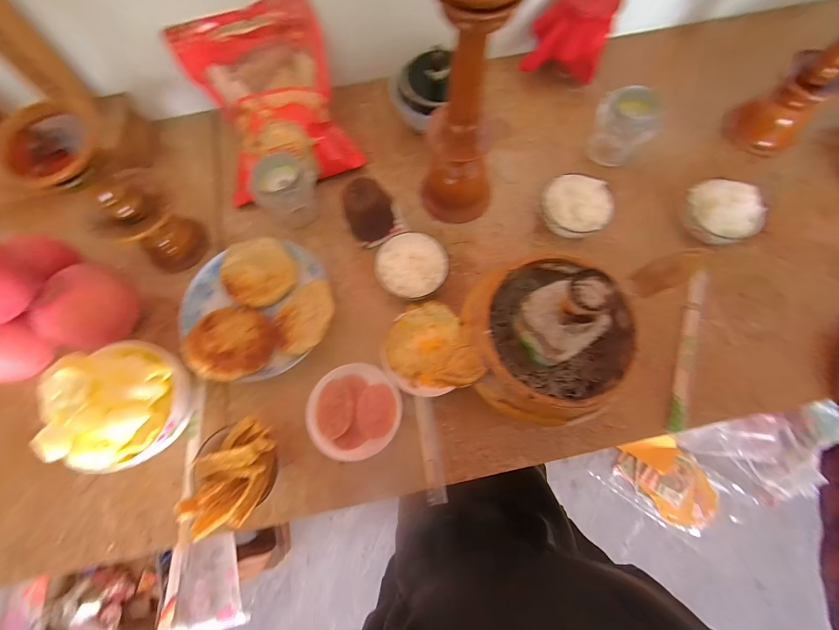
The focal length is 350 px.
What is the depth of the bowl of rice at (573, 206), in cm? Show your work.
Edges: (541, 206), (614, 206)
True size ≈ 9.4 cm
Size in pixels = 614 - 541 = 73 px
Distance from the camera = focal length · true size / size in pixels = 350 · 9.4 / 73 = 45.1 cm
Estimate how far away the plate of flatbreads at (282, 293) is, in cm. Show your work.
Edges: (180, 309), (335, 309)
True size ≈ 19.0 cm
Size in pixels = 335 - 180 = 155 px
Distance from the camera = focal length · true size / size in pixels = 350 · 19.0 / 155 = 42.9 cm
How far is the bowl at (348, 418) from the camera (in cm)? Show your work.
Edges: (354, 362), (354, 462)
True size ≈ 11.4 cm
Size in pixels = 462 - 362 = 100 px
Distance from the camera = focal length · true size / size in pixels = 350 · 11.4 / 100 = 39.9 cm
